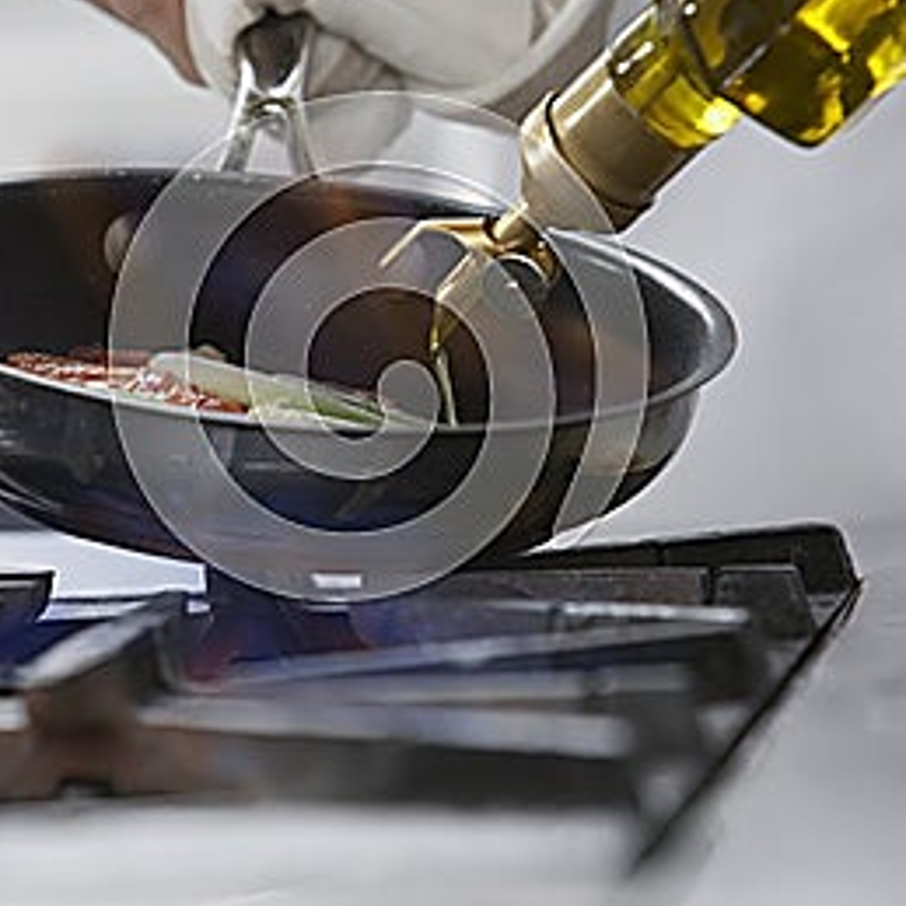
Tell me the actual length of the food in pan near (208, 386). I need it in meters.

0.107m

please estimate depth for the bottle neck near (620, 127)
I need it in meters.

0.999m

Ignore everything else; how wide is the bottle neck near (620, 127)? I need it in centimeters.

3.4cm

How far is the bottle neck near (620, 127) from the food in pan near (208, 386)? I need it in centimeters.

13.3cm

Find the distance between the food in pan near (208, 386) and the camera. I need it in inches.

41.2in

